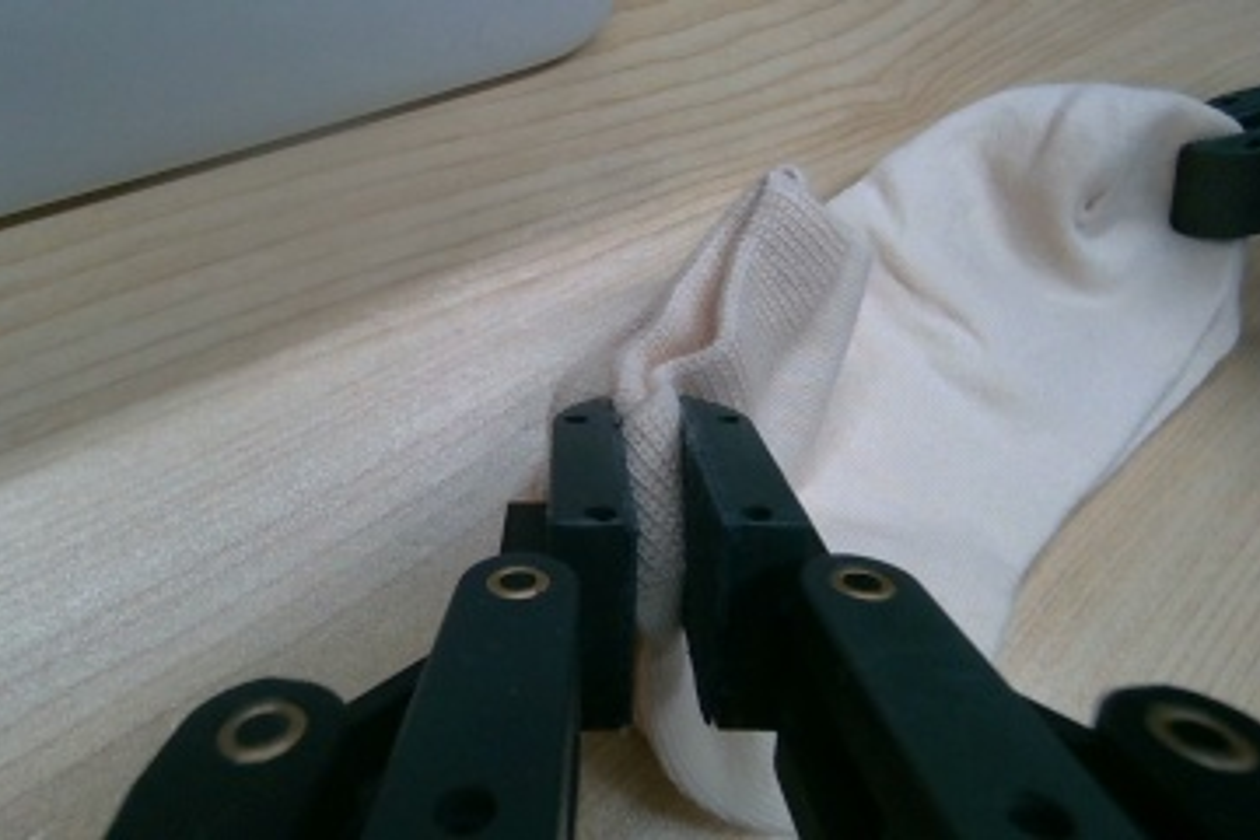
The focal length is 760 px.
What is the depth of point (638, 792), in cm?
8.8
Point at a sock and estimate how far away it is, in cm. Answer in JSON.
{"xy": [960, 327], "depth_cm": 15.3}
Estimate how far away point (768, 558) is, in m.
0.076
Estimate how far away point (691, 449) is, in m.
0.091
